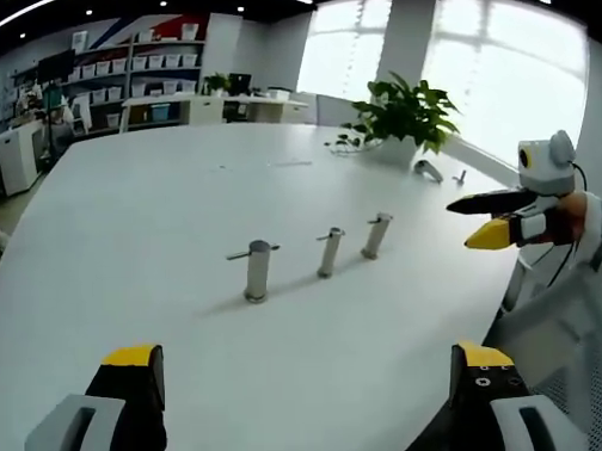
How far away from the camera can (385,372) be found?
198 millimetres

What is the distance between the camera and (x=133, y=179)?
1.478ft

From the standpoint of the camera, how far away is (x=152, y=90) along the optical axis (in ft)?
12.707

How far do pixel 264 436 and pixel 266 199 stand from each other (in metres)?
0.377

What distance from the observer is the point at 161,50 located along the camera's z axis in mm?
3558

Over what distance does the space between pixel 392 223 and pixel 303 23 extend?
5.019 meters

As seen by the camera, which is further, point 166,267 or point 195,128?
point 195,128

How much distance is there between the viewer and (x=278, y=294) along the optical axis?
0.874 ft

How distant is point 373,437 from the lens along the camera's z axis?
0.467 ft

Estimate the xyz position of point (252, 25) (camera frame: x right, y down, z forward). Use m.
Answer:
(-1.105, -4.592, 4.392)

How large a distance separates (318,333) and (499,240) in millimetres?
208

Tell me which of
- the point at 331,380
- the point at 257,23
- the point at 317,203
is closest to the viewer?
the point at 331,380

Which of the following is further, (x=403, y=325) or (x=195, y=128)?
(x=195, y=128)

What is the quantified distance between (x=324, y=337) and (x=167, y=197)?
0.353 meters

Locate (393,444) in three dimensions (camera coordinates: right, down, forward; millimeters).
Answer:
(74, 174, 136)

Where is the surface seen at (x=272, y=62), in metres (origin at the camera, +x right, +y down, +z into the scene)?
(-0.605, -3.517, 4.630)

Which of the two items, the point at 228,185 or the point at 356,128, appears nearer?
the point at 228,185

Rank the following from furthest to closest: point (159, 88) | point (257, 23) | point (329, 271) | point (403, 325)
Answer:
point (257, 23)
point (159, 88)
point (329, 271)
point (403, 325)

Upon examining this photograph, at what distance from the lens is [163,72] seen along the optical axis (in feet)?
12.531

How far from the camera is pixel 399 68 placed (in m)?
2.424

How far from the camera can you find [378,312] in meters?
0.267

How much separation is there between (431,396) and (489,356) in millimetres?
147

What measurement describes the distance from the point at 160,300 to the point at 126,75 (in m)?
5.381
